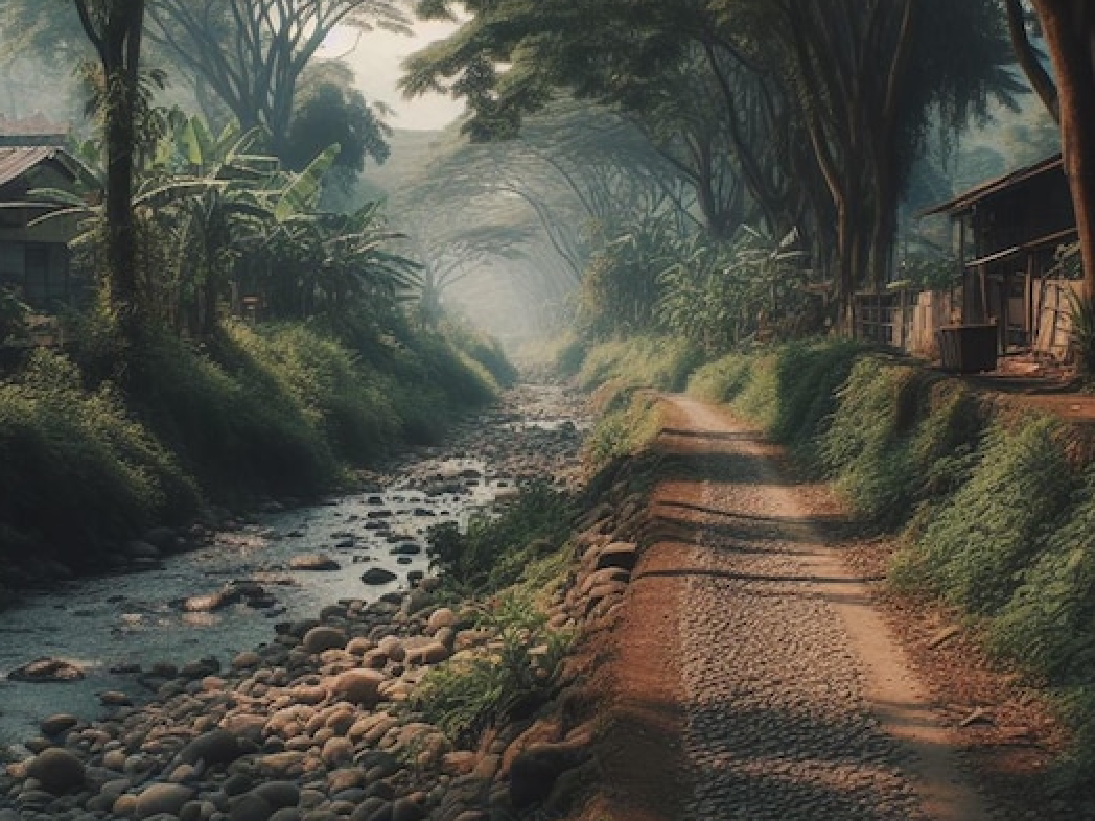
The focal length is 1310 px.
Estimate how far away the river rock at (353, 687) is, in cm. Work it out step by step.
Edges: (330, 687), (381, 687)
True size: about 35.9 cm
Apparent size = 381 - 330 = 51 px
Depth = focal length * true size / apparent size = 1310 * 35.9 / 51 = 922.1 cm
